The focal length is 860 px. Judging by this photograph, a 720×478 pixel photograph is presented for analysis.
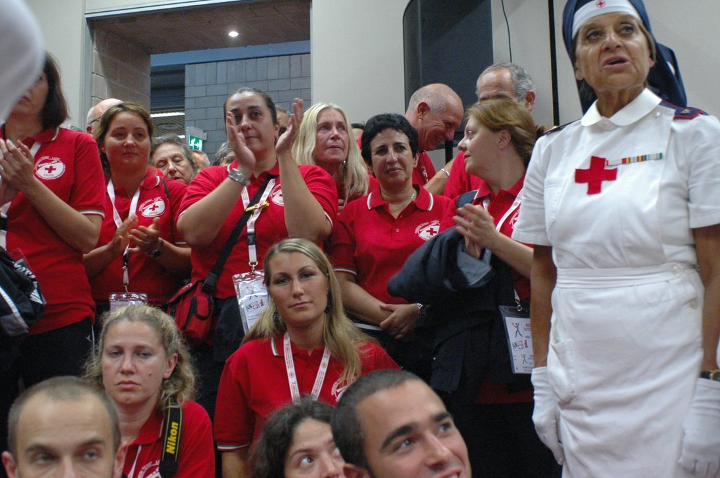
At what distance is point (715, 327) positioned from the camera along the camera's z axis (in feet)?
5.92

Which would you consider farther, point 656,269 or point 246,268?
point 246,268

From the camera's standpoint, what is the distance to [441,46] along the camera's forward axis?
525cm

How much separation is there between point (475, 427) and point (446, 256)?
513 mm

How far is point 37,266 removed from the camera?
2.83 metres

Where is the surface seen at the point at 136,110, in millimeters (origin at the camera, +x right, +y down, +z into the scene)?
(-926, -531, 3510)

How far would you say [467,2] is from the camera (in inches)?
212

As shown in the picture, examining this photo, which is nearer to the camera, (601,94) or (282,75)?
(601,94)

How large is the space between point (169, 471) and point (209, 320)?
676mm

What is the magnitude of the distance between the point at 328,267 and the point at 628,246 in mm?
1189

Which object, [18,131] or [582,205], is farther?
[18,131]

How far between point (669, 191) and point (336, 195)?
1624 mm

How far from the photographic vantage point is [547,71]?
574 centimetres

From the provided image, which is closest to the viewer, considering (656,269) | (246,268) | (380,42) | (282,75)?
(656,269)

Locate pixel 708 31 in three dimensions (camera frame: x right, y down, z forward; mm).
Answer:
(2210, -1317, 5427)

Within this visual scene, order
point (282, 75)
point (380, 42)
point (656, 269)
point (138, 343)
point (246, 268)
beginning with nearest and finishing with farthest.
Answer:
1. point (656, 269)
2. point (138, 343)
3. point (246, 268)
4. point (380, 42)
5. point (282, 75)

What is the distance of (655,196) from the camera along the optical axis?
189cm

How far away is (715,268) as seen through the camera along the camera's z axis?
1.85 meters

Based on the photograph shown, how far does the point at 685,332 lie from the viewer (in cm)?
185

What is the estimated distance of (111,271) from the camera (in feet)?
10.6

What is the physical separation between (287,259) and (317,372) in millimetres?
376

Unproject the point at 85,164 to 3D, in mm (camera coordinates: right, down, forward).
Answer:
(-964, -261, 2977)

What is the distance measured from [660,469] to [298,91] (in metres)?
7.22
